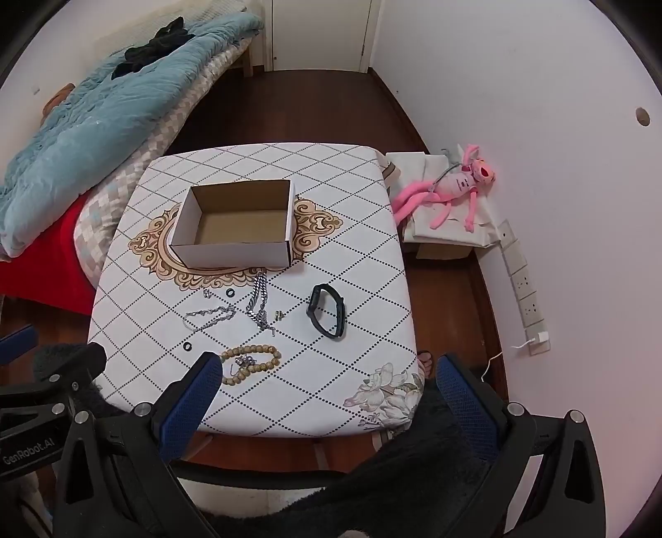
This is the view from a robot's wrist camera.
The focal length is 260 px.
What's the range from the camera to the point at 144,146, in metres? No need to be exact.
0.50 m
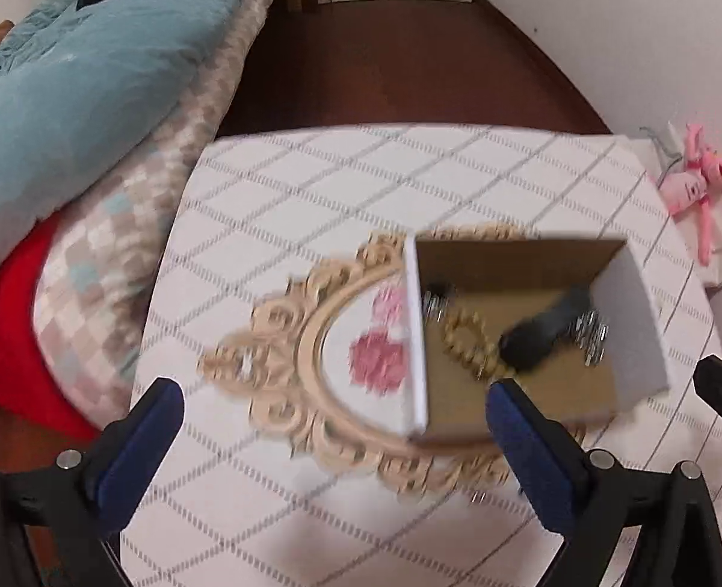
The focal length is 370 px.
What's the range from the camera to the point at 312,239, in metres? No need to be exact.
0.31 m
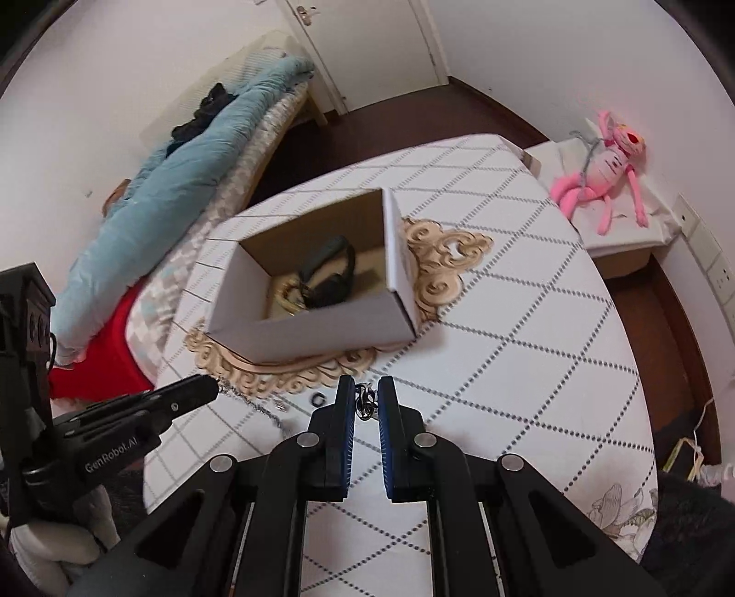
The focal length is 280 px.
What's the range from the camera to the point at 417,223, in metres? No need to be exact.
0.30 m
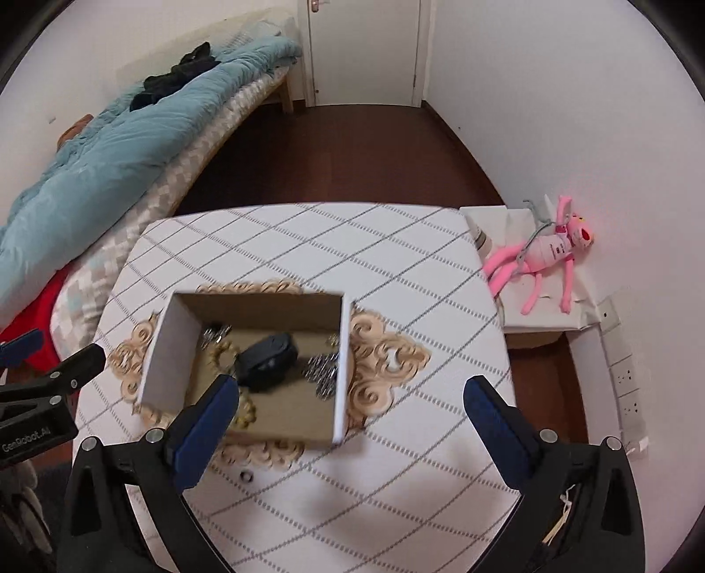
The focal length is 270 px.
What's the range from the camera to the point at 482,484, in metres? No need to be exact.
0.19 m
